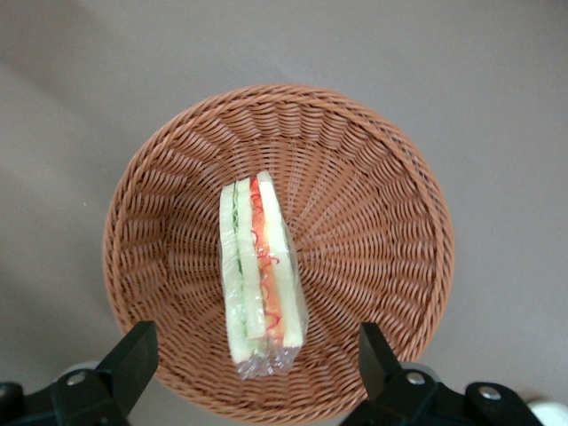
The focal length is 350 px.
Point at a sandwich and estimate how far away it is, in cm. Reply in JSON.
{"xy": [257, 266], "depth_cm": 24.4}
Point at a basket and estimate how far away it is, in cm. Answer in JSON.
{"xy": [373, 222], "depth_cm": 32.3}
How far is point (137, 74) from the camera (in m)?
0.316
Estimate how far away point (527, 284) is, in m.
0.353
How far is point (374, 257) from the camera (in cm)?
32.8
